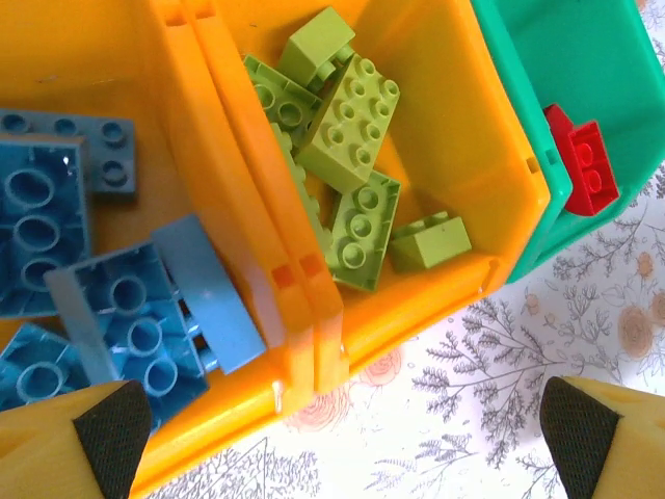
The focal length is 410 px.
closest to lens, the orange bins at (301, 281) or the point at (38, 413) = the point at (38, 413)
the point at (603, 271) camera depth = 301 millimeters
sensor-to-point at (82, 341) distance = 132 millimeters
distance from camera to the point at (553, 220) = 191 millimeters
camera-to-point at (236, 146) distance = 127 millimeters
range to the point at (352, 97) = 192 millimeters
